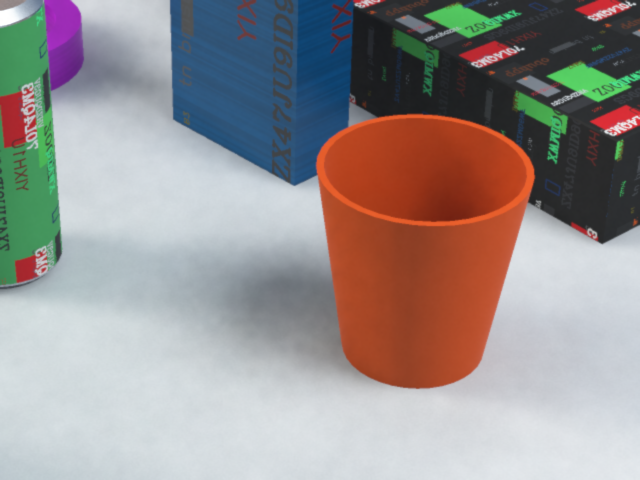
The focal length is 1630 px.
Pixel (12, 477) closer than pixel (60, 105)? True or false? true
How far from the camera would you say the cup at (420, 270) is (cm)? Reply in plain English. Around 62.9 cm.
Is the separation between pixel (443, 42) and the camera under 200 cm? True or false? true
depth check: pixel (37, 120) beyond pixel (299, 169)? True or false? false
